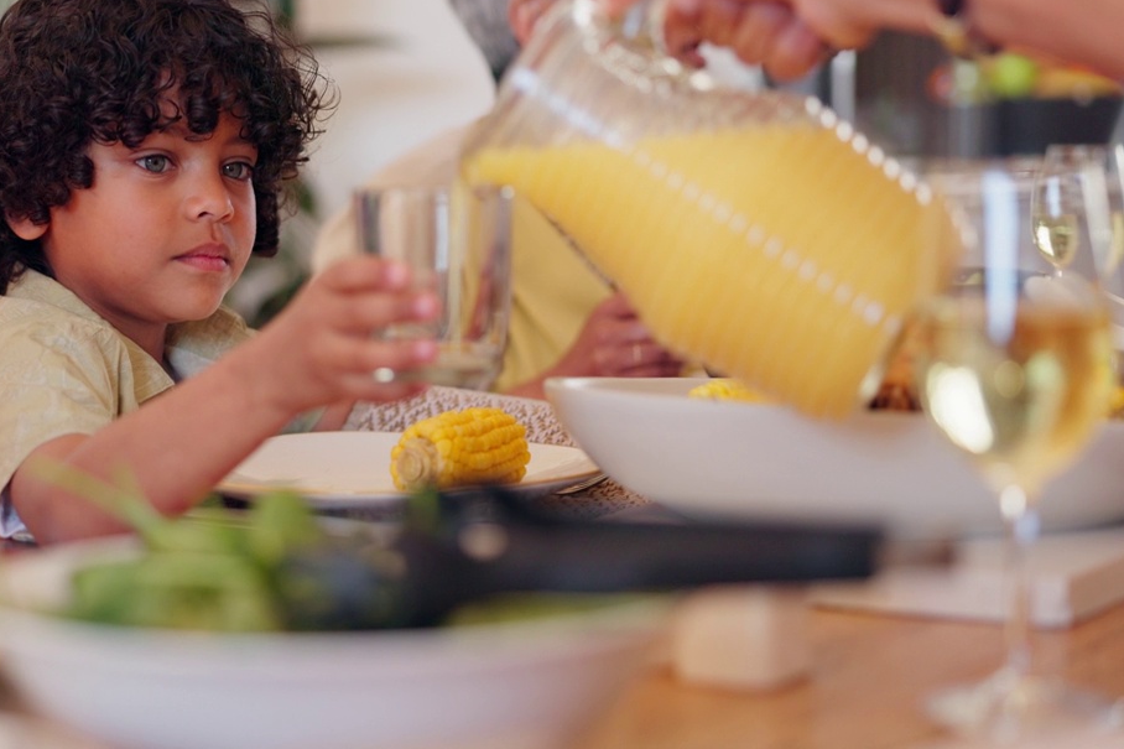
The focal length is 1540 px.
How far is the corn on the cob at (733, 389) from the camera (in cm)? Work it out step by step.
Edge pixels: (689, 391), (767, 399)
True size ~ 5.0 cm
Size in the image = sqrt((767 - 689)**2 + (399 - 391)**2) = 78 px
Distance = focal length * true size / size in the image = 1540 * 5.0 / 78 = 98.7 cm
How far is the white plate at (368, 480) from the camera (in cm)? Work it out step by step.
Edge pixels: (232, 471), (599, 471)
True size ~ 26.1 cm
Size in the image = 599 - 232 = 367 px
Distance = focal length * true size / size in the image = 1540 * 26.1 / 367 = 109.5 cm
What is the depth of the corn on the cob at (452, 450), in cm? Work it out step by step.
Edge pixels: (391, 455), (529, 444)
True size ~ 9.1 cm
Size in the image = sqrt((529 - 391)**2 + (455 - 444)**2) = 138 px
Distance = focal length * true size / size in the image = 1540 * 9.1 / 138 = 101.6 cm
